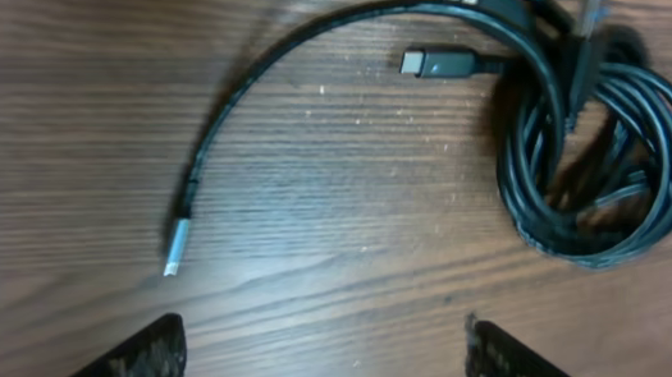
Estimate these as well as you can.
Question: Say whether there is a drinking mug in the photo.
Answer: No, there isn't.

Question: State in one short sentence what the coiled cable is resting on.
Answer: The coiled cable is resting on a wooden surface.

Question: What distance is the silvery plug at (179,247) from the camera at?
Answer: 174 millimeters

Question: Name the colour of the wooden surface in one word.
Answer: Brown

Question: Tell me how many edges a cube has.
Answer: Twelve edges

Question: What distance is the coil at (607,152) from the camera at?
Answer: 189 millimeters

